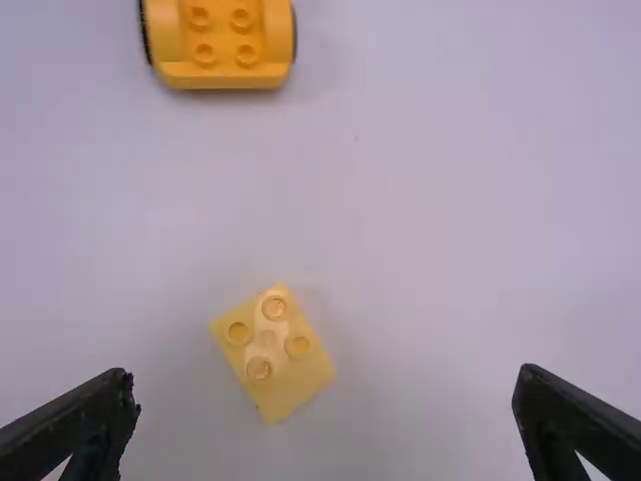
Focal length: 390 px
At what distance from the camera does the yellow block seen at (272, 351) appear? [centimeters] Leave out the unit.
14.2
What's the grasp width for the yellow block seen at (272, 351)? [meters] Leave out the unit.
0.031
